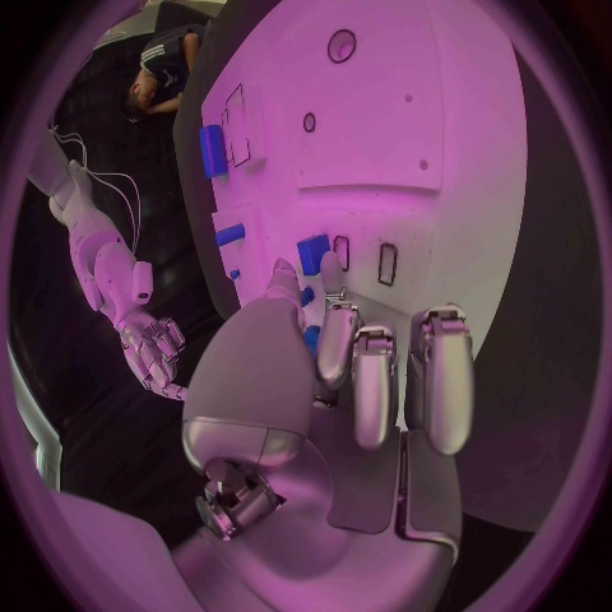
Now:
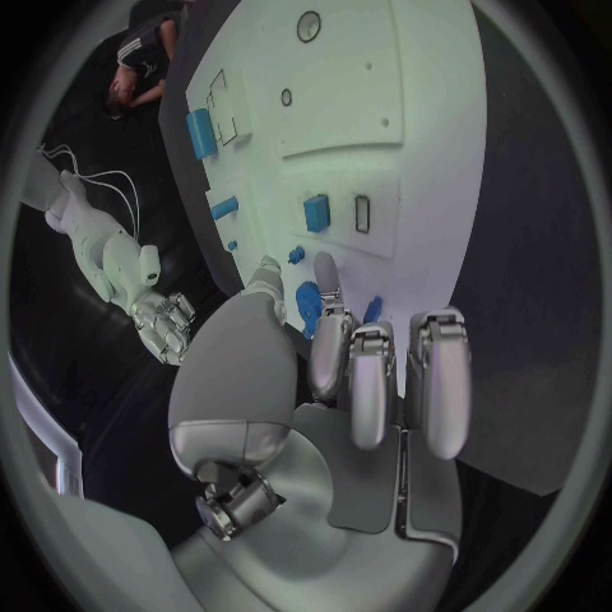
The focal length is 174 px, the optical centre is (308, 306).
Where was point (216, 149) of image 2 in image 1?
[226, 170]
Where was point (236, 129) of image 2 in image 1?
[250, 151]
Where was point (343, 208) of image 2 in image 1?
[365, 254]
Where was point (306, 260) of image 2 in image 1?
[315, 303]
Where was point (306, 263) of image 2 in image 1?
[315, 306]
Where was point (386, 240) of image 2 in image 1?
[411, 295]
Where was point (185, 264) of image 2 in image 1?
[185, 282]
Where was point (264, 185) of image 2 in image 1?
[276, 216]
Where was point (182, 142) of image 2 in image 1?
[194, 157]
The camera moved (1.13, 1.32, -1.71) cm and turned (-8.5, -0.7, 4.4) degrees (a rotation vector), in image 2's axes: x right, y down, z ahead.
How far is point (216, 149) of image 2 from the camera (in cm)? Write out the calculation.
Match in image 1: (226, 170)
Lens distortion: too large to triangulate
Depth by eye: about 18.9 cm
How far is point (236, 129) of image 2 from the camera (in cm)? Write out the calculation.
Match in image 1: (250, 151)
Lens distortion: too large to triangulate
Depth by eye: about 13.4 cm
